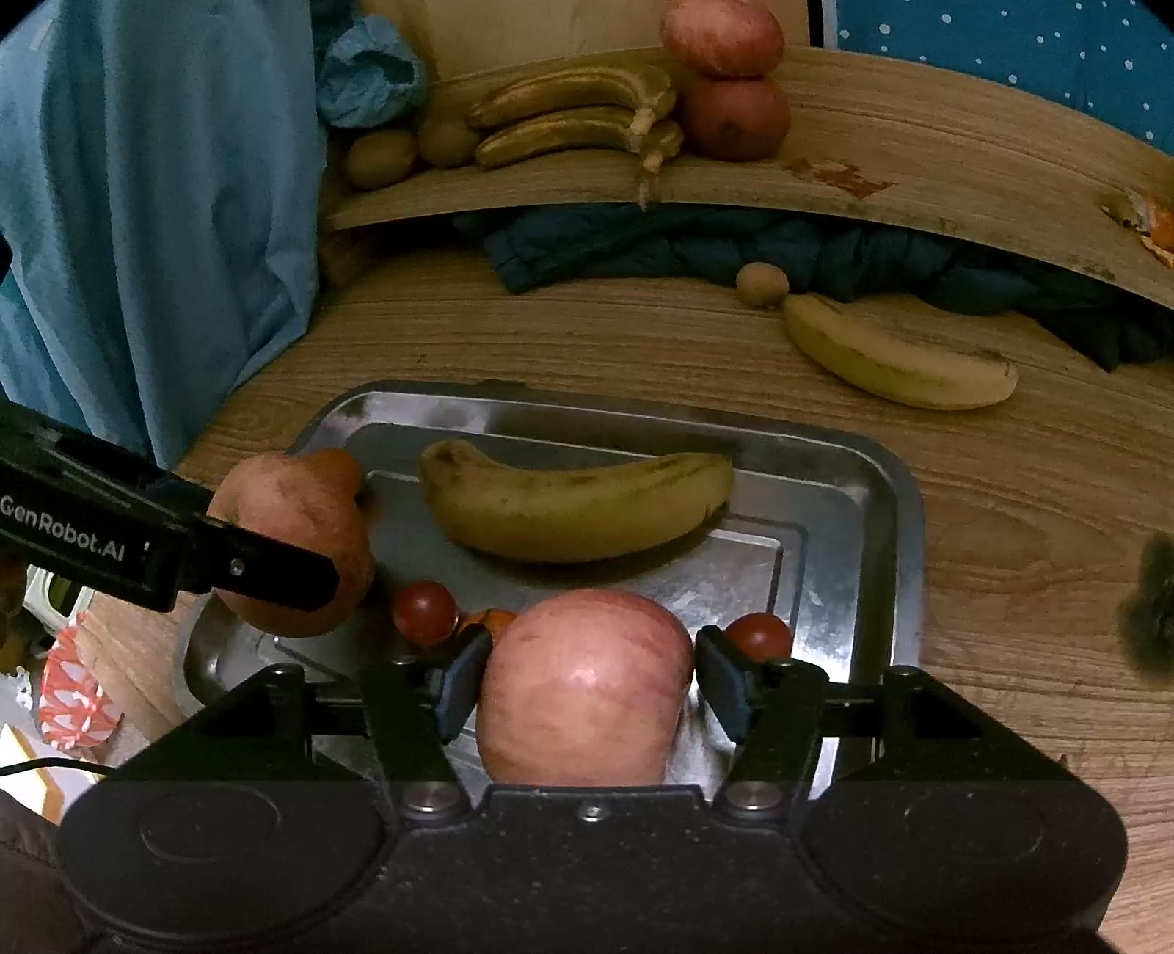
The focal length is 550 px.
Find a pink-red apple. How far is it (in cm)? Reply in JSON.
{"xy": [582, 704], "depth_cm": 10.4}
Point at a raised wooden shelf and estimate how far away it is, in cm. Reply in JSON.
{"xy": [916, 169], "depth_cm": 24.4}
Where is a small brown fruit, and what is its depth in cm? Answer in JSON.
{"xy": [761, 282], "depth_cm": 27.0}
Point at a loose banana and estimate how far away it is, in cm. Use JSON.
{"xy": [894, 360], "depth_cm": 20.9}
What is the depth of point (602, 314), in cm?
30.2
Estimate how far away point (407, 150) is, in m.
0.330
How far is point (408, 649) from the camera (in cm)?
20.0
